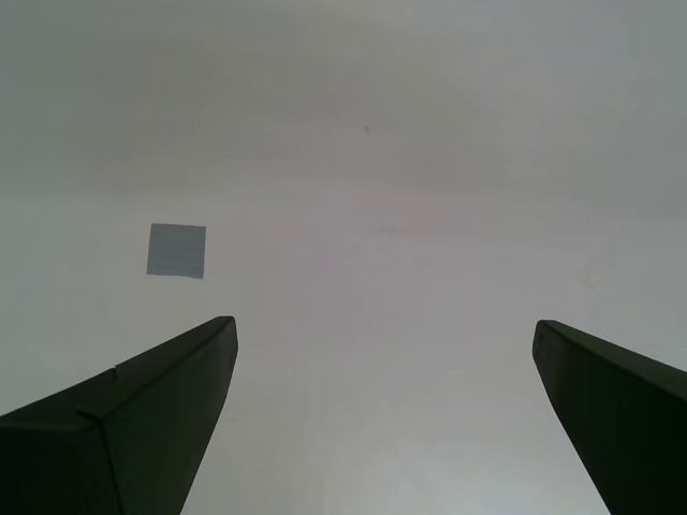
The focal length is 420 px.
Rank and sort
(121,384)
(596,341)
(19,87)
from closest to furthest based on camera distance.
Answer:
(121,384)
(596,341)
(19,87)

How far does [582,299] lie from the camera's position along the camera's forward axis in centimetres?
21.7

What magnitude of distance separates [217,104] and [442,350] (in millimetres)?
162

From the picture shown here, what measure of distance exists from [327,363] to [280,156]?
10.2cm

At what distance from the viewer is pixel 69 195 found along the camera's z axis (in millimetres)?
188

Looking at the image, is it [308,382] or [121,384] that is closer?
[121,384]

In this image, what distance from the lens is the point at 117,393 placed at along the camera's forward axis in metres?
0.064

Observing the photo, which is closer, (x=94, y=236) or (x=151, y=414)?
(x=151, y=414)

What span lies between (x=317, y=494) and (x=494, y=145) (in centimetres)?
19.4

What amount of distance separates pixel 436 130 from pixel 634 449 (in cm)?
16.8

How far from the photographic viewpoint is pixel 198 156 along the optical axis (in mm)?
195

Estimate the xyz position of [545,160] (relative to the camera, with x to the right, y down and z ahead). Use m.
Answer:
(0.103, -0.052, 0.216)

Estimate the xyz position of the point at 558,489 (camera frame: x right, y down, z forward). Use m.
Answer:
(0.108, 0.119, 0.213)

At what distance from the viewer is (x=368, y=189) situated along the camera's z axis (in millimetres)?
204

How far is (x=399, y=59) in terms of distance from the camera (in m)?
0.208

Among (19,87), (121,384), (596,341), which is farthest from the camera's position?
(19,87)

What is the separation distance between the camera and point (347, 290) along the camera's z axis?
202 millimetres

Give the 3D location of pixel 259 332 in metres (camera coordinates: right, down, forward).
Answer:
(-0.043, 0.034, 0.197)

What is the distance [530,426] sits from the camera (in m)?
0.212

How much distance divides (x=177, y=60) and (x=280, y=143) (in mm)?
62

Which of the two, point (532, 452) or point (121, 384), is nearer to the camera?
point (121, 384)

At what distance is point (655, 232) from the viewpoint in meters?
0.223

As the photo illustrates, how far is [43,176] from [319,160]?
0.126 metres
